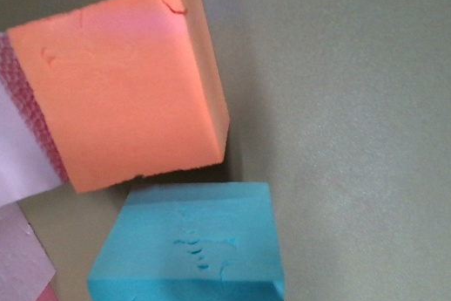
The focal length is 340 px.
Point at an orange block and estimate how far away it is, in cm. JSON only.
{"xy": [121, 71], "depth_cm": 10.9}
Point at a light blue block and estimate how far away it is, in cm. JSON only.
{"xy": [185, 281], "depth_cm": 10.2}
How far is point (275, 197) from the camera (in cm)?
19.1
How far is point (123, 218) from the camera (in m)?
0.13
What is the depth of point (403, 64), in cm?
15.9
